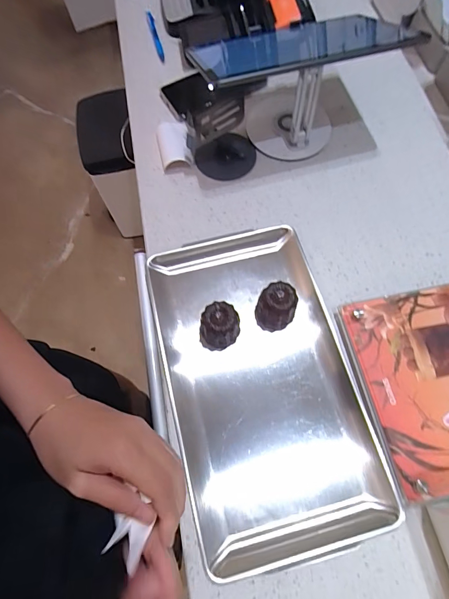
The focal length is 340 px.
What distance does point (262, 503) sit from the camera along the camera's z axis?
344 mm

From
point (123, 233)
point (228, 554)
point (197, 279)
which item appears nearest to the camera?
point (228, 554)

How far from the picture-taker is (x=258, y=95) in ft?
1.795

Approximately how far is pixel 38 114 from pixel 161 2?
47.17 inches

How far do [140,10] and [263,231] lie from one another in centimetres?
49.1

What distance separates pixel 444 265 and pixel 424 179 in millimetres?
138

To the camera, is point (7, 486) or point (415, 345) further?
point (415, 345)

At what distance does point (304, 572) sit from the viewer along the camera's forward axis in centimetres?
32.8

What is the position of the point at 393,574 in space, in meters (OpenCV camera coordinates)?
(0.161, 0.263, 0.327)

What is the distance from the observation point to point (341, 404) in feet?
1.238

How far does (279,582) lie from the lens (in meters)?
0.326

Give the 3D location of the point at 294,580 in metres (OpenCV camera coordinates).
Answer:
(0.066, 0.267, 0.326)

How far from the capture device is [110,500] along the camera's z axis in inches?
9.13

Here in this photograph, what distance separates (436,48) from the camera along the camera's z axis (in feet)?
1.748

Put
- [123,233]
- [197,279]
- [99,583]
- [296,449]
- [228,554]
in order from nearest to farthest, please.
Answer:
[99,583], [228,554], [296,449], [197,279], [123,233]

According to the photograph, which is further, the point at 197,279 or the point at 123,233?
the point at 123,233

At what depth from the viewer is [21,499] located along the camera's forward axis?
28.7 centimetres

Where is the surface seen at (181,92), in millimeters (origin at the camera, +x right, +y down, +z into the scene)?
(-71, -343, 567)

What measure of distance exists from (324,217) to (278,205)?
0.212 ft

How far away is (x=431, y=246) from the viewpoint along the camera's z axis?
1.459ft

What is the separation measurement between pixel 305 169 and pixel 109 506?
463 mm

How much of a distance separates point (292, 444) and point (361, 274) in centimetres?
22.6

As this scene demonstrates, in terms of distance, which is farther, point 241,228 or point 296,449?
point 241,228
